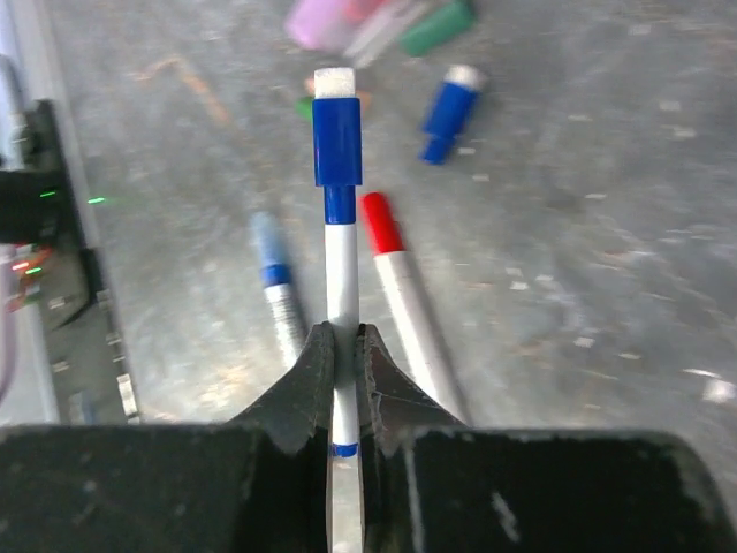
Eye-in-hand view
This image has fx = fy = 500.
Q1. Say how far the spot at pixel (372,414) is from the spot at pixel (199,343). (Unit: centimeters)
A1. 25.5 centimeters

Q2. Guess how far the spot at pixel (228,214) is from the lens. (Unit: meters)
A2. 0.297 meters

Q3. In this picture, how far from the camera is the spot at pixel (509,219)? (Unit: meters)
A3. 0.201 meters

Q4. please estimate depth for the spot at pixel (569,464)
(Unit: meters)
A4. 0.033 meters

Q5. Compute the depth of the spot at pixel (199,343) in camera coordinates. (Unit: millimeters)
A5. 312 millimeters

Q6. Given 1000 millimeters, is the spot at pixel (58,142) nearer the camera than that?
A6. yes

